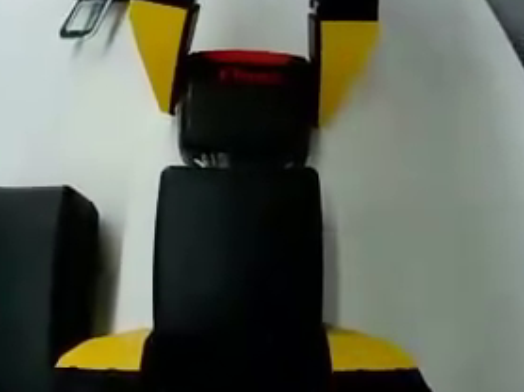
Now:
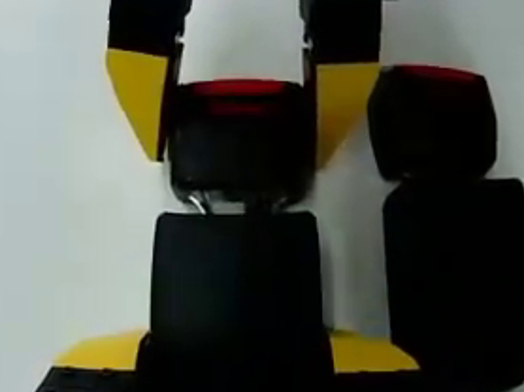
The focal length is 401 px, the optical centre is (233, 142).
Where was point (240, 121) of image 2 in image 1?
moved
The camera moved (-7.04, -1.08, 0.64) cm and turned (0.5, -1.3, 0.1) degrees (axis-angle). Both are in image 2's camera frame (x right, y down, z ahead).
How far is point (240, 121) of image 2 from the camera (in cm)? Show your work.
Same point in image 1: it moved, so can't triangulate
Estimated depth ≈ 14.2 cm
